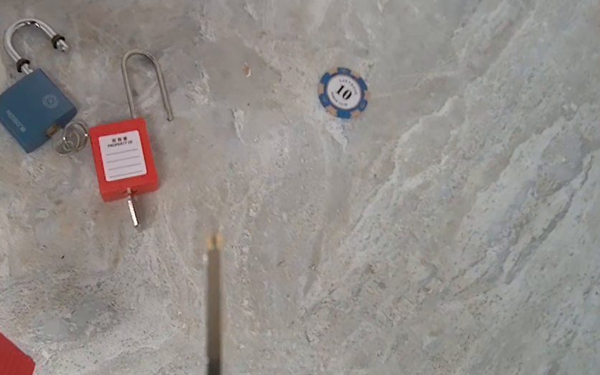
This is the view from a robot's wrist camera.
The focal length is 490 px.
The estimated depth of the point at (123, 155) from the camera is 31.0cm.
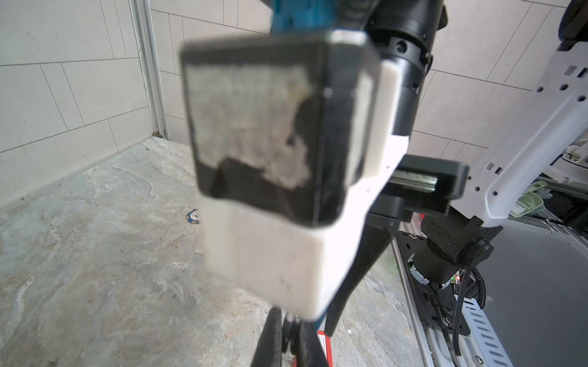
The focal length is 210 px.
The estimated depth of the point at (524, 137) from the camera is 27.0cm.
